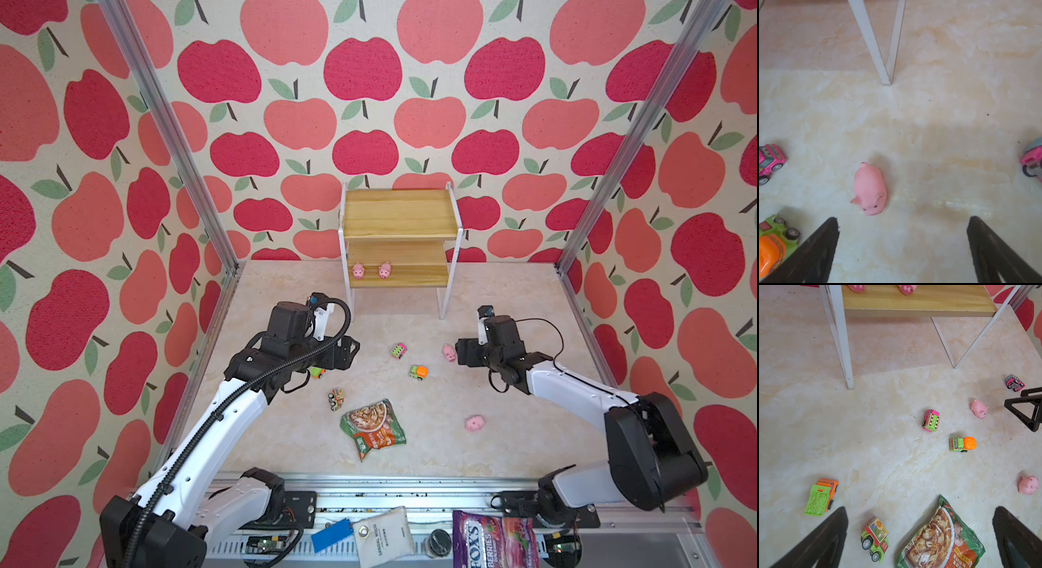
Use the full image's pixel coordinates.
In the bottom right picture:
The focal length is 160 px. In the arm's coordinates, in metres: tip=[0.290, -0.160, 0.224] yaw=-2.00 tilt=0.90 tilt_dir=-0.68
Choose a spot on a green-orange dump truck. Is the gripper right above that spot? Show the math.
Green-orange dump truck: pixel (822, 496)
Spot straight below the gripper: (884, 500)
Gap right in the image ≈ -0.092 m
Gap up in the image ≈ 0.009 m
Image right, in the arm's axes = (cos(yaw), sin(yaw)) = (cos(-2.00), sin(-2.00)) = (-0.416, -0.909)
Image up, in the arm's axes = (-sin(yaw), cos(yaw)) = (0.909, -0.416)
Move = gap right × image right + gap up × image up = -0.092 × (-0.416, -0.909) + 0.009 × (0.909, -0.416) = (0.046, 0.080) m
Target = tip + move = (0.290, -0.160) + (0.046, 0.080) = (0.336, -0.080) m
Length of the move = √(0.046² + 0.080²) = 0.092 m
Lined up (within 0.02 m)? 0.092 ≥ 0.02, so no
